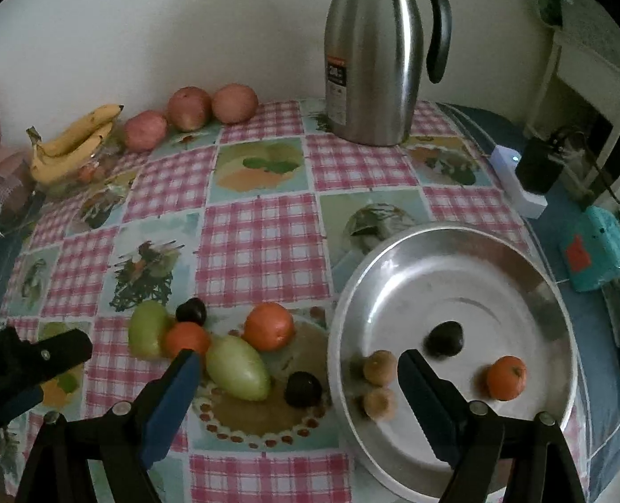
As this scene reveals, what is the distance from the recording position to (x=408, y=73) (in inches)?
10.37

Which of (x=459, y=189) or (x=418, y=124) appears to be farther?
(x=418, y=124)

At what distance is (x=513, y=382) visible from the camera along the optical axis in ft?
0.47

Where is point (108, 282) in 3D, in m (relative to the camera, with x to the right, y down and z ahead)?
(-0.223, 0.029, 0.241)

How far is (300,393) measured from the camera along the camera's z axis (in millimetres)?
166

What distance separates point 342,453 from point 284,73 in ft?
1.67

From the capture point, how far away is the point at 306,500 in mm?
132

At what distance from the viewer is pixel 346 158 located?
1.057ft

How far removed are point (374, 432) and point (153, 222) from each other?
0.31m

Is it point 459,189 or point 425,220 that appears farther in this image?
point 459,189

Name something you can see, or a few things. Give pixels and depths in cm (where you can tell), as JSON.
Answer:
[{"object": "checked tablecloth", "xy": [263, 239], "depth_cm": 26.0}, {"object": "steel plate", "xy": [468, 257], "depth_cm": 22.9}, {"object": "steel jug", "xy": [372, 57], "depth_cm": 24.9}, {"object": "wall stand bananas", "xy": [72, 144]}]

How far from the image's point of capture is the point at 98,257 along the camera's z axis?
10.25 inches

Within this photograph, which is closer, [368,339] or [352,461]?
[352,461]

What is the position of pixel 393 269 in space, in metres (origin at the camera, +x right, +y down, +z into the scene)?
(0.070, 0.014, 0.221)

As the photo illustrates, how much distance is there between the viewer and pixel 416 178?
0.30 metres

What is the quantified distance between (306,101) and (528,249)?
1.329 ft

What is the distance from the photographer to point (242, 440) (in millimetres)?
161

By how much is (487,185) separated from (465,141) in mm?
104
